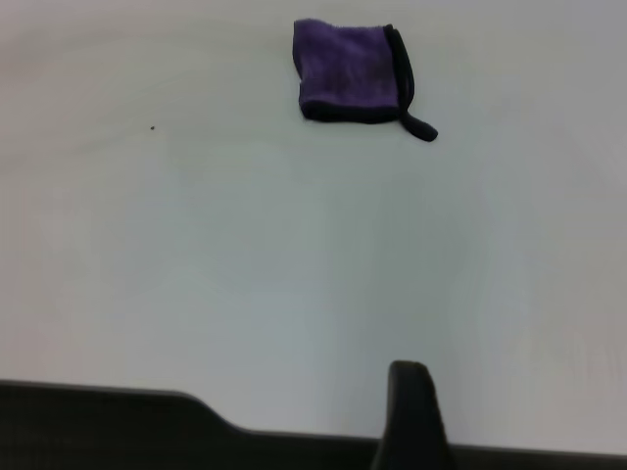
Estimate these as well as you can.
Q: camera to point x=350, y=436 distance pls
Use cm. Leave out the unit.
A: 44.4
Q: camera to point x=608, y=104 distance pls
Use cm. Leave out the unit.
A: 58.6
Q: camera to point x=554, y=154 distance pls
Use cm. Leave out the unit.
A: 55.9
